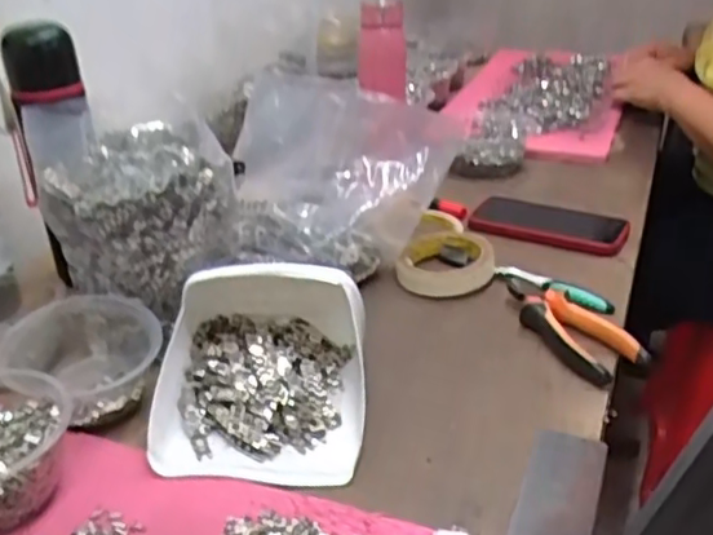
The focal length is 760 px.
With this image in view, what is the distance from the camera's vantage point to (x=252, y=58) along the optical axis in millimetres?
1064

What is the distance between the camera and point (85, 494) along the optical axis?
506 millimetres

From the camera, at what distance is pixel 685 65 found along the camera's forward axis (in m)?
1.286

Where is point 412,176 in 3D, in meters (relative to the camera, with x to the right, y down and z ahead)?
(0.055, -0.088, 0.743)

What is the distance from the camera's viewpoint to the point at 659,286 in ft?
3.915

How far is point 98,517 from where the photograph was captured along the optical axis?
1.596 feet

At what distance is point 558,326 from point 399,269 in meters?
0.179

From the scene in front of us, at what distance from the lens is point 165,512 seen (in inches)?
19.37

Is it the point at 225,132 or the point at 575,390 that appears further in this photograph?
the point at 225,132

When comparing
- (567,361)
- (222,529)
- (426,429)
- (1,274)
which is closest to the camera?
(222,529)

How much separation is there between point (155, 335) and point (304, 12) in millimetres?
598

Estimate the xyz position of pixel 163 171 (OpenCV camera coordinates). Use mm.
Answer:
(-153, -76, 605)

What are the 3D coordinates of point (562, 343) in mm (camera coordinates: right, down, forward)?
(172, 63, 637)

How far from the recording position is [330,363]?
0.619 m

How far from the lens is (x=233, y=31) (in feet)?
3.422

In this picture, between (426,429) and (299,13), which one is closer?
(426,429)

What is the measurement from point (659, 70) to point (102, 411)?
1081 millimetres

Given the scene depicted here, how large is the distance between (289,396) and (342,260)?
19.6 centimetres

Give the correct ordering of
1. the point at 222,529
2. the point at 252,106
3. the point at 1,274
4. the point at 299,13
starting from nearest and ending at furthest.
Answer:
the point at 222,529 → the point at 1,274 → the point at 252,106 → the point at 299,13

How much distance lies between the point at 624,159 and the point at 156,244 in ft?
2.369

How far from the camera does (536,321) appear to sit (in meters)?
0.669

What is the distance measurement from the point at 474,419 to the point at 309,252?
9.00 inches
